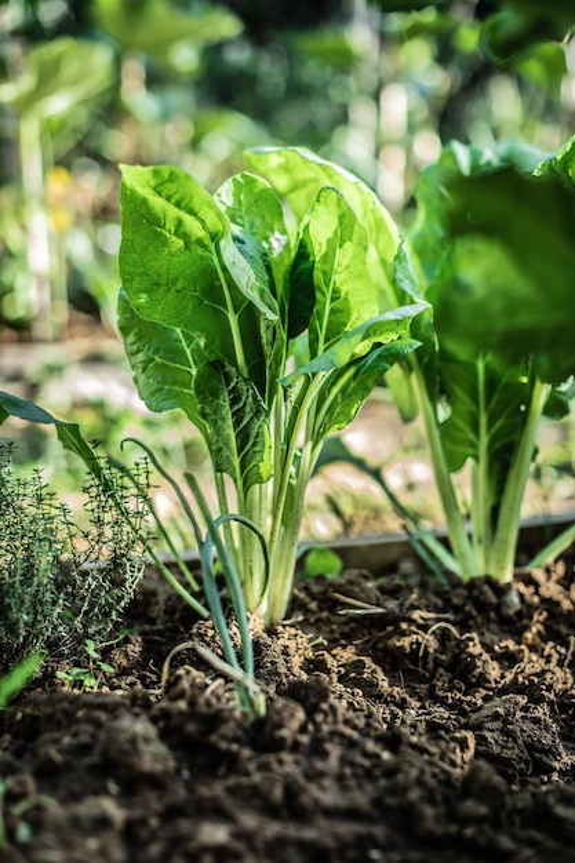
(1) Which one is more in the foreground, the surface at x=572, y=264 or the plant stem near x=295, y=502?
(A) the surface at x=572, y=264
(B) the plant stem near x=295, y=502
Solution: A
(2) I'd like to know which is nearer the camera: the surface at x=480, y=161 or the large green leaf near x=189, y=266.
(A) the large green leaf near x=189, y=266
(B) the surface at x=480, y=161
Solution: A
(3) What's the camera's distance to the surface at x=338, y=287?
(A) 183.6 centimeters
(B) 130.5 centimeters
(C) 92.8 centimeters
Solution: C
